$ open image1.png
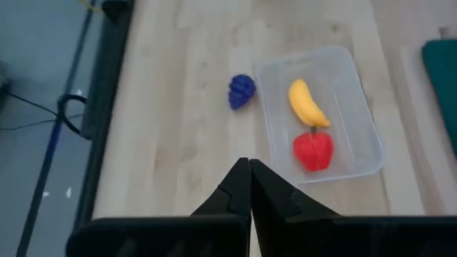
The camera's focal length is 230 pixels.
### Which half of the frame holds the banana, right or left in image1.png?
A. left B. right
B. right

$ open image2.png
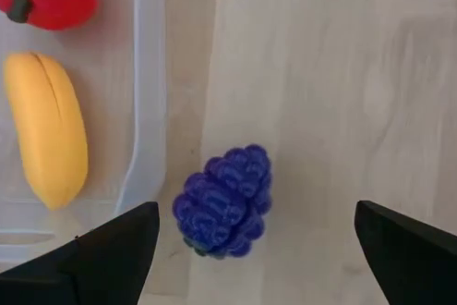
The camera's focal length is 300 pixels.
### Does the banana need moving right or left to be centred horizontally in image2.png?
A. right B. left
A. right

